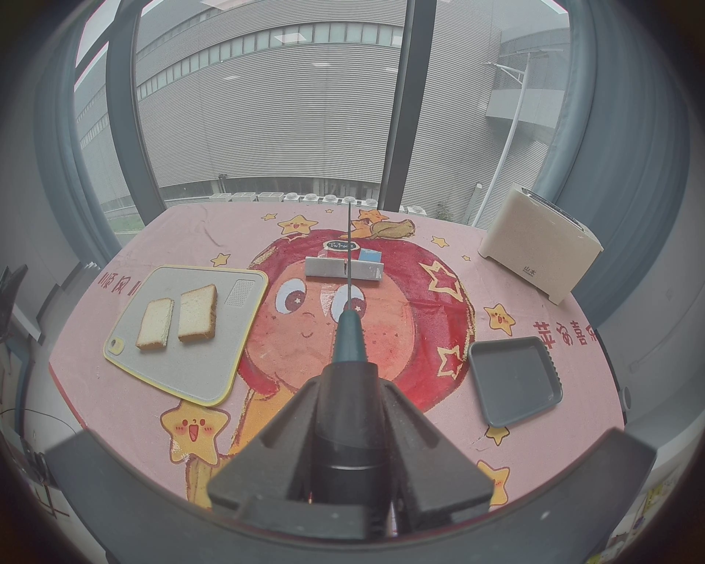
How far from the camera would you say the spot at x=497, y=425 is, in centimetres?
13.9 cm
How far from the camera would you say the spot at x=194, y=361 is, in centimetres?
17.3 cm
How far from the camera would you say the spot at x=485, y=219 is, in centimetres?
84.6 cm
